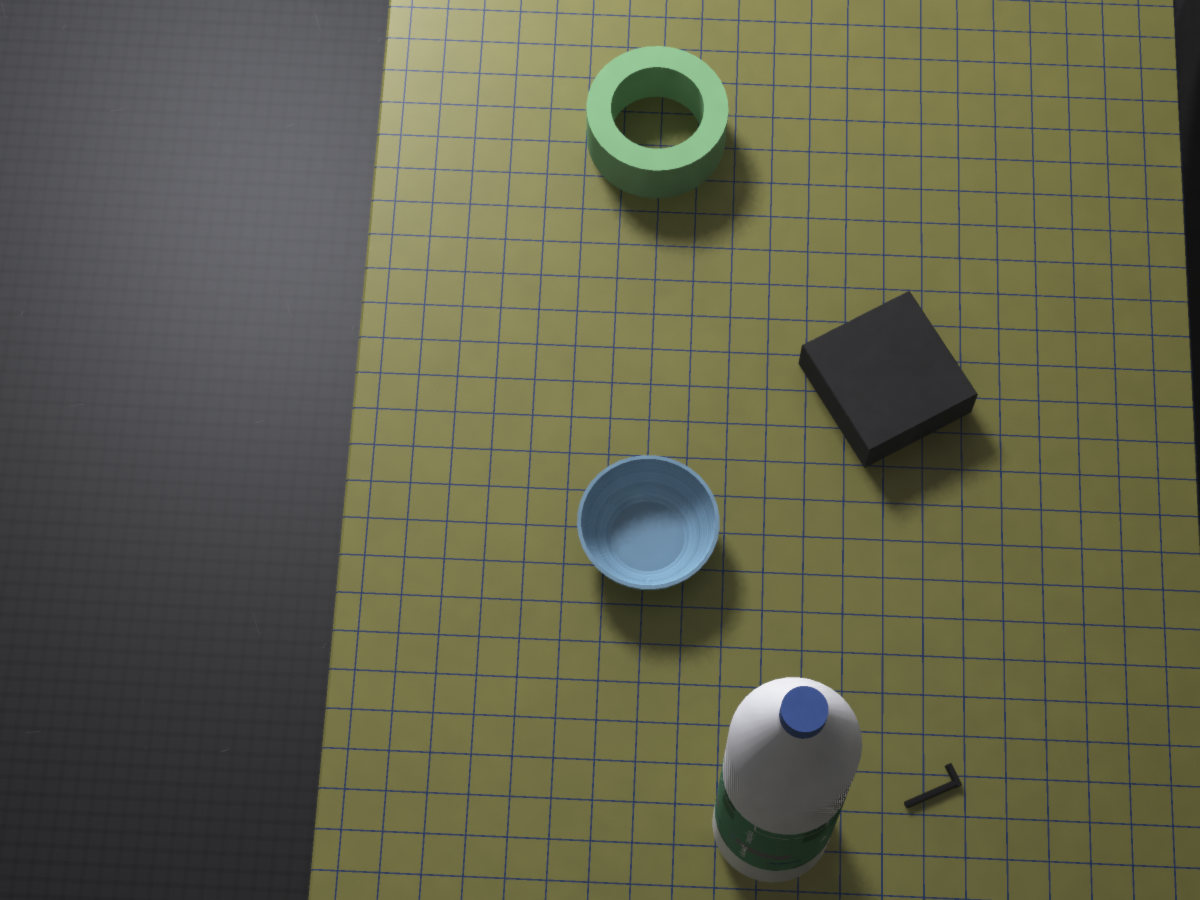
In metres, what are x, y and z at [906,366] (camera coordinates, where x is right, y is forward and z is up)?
(0.240, 1.926, 0.065)

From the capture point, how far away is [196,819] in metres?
2.47

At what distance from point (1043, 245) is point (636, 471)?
394mm

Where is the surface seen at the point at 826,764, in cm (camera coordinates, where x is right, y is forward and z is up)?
(14.5, 157.8, -20.2)

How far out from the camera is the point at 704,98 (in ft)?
6.57

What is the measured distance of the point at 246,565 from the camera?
2.57m

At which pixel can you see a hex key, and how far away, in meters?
(936, 790), 1.833 meters

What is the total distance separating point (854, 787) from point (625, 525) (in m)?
0.27

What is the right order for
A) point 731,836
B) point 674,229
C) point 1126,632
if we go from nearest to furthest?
point 731,836
point 1126,632
point 674,229

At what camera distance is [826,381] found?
1921mm

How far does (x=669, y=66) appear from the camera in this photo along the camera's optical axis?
2015 mm

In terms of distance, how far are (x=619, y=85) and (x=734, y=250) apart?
0.17m

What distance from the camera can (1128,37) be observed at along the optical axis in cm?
208.2

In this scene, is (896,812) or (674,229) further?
(674,229)

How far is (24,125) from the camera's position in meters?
2.77

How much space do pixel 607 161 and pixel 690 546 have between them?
331mm

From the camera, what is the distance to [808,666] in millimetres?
1874

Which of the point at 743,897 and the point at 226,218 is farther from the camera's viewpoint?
the point at 226,218
